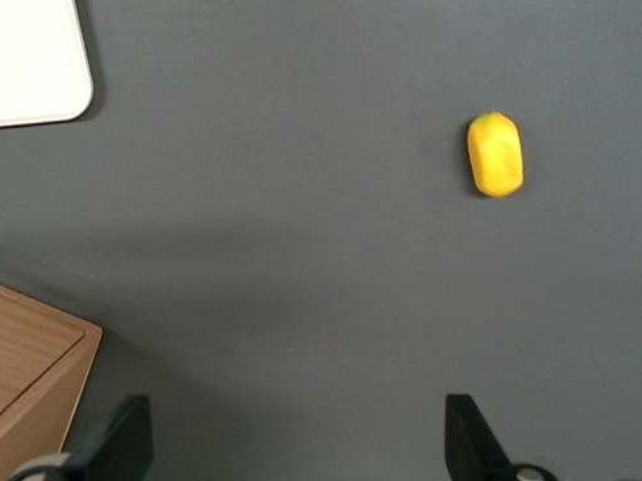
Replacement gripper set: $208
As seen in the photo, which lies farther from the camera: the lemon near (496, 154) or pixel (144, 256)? Pixel (144, 256).
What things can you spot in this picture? Yellow object, wooden box, white flat item, black gripper fingers
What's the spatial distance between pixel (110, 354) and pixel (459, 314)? Around 408 mm.
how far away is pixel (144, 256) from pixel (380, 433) Around 353 mm.
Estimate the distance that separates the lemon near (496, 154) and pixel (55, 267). Around 483 mm.
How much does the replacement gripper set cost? $208
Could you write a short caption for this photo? A robot gripper hovers over a sparsely filled grey surface.
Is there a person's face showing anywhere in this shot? No, there's no face in the photo.
